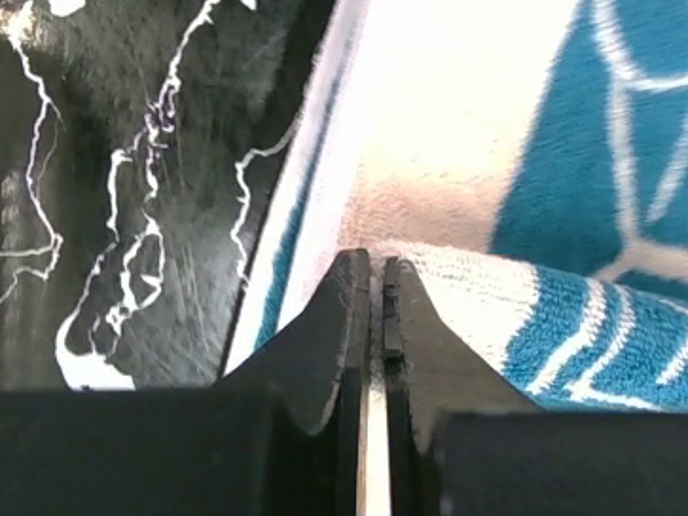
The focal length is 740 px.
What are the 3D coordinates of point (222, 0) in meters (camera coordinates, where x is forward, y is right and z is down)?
(0.194, -0.032, -0.069)

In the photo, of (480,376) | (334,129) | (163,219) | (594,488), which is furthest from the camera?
(163,219)

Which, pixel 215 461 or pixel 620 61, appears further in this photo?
pixel 620 61

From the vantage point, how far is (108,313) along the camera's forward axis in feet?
0.710

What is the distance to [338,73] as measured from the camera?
192 mm

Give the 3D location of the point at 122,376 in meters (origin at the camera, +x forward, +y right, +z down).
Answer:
(0.223, -0.064, 0.034)

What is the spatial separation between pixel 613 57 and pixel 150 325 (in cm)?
15.0

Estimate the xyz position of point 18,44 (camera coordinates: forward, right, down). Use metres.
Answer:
(0.189, -0.083, -0.055)

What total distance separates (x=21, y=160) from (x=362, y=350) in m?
0.138

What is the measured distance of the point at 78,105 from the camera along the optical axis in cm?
19.6

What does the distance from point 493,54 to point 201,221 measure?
0.307 feet

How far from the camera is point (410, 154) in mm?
186

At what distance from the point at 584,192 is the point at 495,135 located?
33 mm

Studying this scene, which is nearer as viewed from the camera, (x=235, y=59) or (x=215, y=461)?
(x=215, y=461)

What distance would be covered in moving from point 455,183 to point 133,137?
8.8 centimetres

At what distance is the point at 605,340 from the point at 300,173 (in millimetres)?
91

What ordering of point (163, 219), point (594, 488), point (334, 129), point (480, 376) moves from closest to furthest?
point (594, 488)
point (480, 376)
point (334, 129)
point (163, 219)

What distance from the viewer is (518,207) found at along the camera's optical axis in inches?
7.85

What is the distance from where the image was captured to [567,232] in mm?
206

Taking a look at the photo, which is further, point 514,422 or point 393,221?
point 393,221

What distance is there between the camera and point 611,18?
0.188 metres

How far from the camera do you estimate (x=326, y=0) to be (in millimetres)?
200

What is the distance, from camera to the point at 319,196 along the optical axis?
7.43 inches
